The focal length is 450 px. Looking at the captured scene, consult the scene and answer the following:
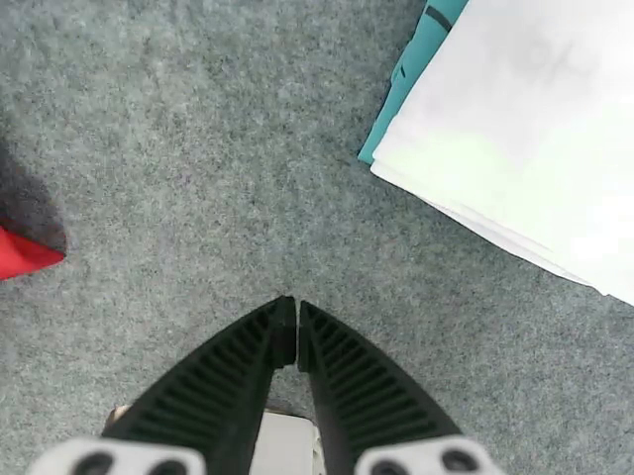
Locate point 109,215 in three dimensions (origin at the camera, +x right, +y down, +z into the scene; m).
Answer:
(-0.110, -0.012, 0.227)

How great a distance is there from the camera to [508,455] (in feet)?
0.856

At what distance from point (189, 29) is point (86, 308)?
0.507 feet

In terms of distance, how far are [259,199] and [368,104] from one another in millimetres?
70

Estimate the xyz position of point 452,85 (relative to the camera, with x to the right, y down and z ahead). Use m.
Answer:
(0.049, -0.059, 0.175)

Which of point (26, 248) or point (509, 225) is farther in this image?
point (26, 248)

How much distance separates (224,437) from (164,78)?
176 mm

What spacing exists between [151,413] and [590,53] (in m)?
0.190

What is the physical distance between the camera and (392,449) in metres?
0.075

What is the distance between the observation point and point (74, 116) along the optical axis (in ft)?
0.700

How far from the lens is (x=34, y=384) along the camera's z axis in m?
0.258

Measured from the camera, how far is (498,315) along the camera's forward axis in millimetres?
237

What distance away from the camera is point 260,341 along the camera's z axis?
11.3 centimetres

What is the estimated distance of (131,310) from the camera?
0.243 m

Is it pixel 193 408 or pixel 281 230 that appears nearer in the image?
pixel 193 408

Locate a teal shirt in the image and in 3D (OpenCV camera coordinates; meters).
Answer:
(407, 74), at (0.034, -0.069, 0.188)

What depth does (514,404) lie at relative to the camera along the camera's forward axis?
0.826 ft

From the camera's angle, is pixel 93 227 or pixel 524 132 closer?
pixel 524 132
